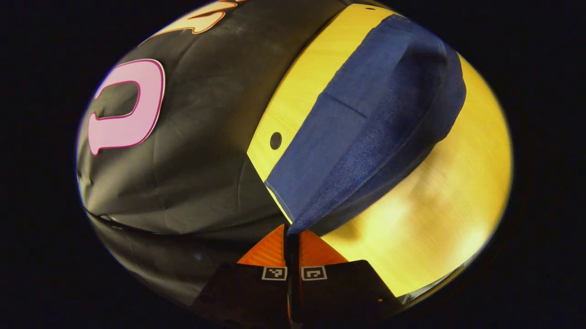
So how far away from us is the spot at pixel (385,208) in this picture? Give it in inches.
about 7.9in
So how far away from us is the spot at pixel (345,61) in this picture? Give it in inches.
about 9.6in
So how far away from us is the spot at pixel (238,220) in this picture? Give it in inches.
about 25.7in
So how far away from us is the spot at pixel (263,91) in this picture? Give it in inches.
about 16.1in
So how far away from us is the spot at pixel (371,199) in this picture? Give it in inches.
about 8.2in
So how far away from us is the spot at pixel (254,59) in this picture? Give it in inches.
about 11.9in
